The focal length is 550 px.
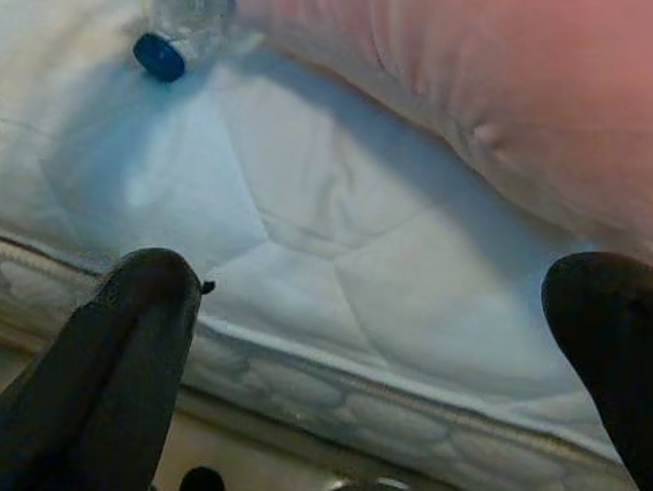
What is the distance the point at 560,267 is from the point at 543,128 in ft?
0.243

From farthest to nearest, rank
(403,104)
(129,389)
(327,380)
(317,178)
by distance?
(327,380), (317,178), (403,104), (129,389)

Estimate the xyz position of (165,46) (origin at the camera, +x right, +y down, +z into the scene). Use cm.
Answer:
(-9.0, -11.2, 30.5)

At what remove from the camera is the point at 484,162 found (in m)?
0.200

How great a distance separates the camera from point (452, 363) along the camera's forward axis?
26.3 cm

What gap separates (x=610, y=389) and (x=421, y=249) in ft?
0.581

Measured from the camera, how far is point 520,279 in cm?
24.5

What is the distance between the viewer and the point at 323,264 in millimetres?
275

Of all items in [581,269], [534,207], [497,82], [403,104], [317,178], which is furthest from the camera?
[317,178]

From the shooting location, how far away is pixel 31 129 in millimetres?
326

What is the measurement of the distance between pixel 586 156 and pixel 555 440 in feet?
0.595

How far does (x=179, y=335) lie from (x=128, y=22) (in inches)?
12.06

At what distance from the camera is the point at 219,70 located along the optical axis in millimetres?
308

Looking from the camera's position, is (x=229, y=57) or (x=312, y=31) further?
(x=229, y=57)

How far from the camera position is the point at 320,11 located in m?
0.224

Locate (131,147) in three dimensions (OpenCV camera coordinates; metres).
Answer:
(-0.110, -0.055, 0.307)

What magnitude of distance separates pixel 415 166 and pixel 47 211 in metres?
0.217

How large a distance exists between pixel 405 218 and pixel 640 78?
141 millimetres

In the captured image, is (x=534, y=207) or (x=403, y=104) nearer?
(x=534, y=207)

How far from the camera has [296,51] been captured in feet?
0.953

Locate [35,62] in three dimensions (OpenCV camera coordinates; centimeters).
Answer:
(-18.1, -11.4, 33.8)

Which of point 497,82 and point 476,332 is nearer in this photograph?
point 497,82

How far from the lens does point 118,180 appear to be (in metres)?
0.306
